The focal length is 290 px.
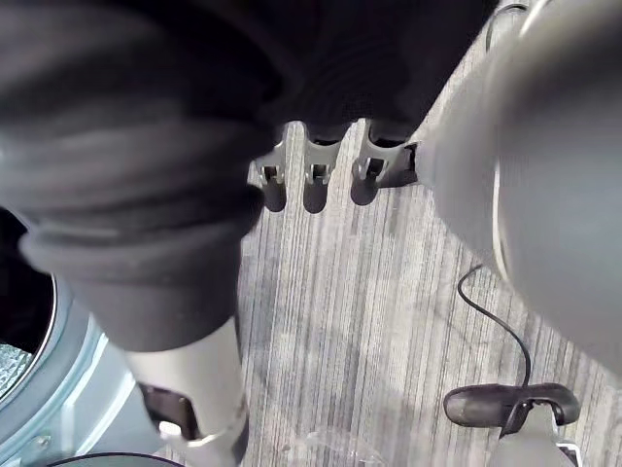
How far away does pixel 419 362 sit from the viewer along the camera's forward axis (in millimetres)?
540

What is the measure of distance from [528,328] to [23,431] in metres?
0.725

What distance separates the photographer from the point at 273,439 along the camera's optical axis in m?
0.622

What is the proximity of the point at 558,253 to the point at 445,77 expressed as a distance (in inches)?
3.14

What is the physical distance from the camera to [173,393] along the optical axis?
6.3cm

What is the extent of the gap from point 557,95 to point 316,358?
1.901 feet

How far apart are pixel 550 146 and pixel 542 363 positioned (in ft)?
1.812

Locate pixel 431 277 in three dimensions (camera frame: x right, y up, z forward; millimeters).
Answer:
(234, -59, 536)

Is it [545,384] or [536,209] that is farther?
[545,384]

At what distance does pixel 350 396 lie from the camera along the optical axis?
57.4 centimetres

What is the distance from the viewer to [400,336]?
549 mm

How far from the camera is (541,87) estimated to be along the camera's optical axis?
9.8 cm

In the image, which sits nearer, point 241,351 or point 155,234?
point 155,234

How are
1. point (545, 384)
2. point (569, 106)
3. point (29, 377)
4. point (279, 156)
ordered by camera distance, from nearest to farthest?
1. point (569, 106)
2. point (279, 156)
3. point (29, 377)
4. point (545, 384)

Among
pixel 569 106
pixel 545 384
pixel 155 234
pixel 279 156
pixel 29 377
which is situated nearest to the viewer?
pixel 155 234

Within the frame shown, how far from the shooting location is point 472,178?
0.498 feet

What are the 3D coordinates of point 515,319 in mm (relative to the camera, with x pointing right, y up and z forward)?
(362, -126, 498)

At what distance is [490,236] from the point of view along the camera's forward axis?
0.144 m

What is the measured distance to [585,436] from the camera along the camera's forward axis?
1.518 feet

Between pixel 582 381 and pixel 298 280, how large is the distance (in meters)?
0.510

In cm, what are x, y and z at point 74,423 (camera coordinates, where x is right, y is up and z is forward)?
(-29.1, -22.6, 36.5)

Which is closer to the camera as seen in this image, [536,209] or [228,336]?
[228,336]
